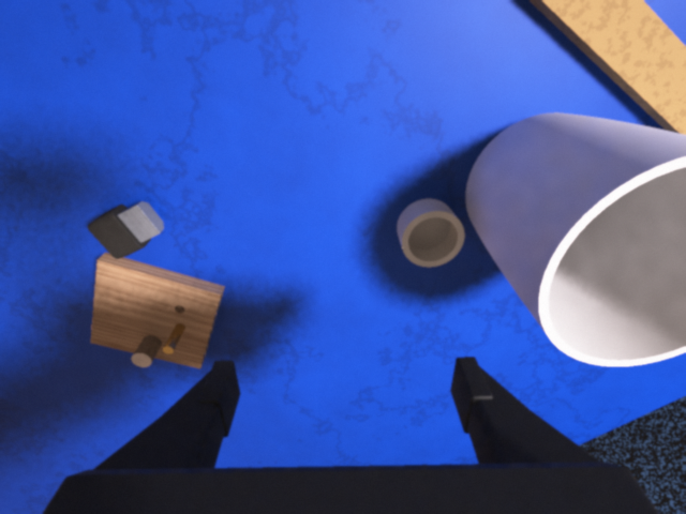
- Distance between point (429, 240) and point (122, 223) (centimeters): 17.9 centimetres
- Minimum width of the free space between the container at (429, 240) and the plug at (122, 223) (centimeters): 13.9 centimetres
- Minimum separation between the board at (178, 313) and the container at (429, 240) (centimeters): 11.9 centimetres
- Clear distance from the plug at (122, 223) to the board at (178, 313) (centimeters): 0.7 centimetres
